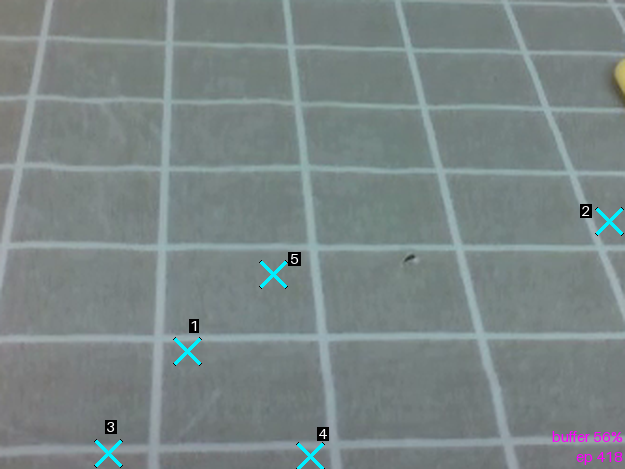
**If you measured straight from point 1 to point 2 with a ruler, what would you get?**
0.168 m

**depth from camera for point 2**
0.423 m

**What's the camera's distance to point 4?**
0.333 m

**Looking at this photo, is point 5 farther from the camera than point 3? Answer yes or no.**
Yes

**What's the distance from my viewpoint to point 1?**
0.357 m

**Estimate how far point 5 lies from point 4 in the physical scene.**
0.074 m

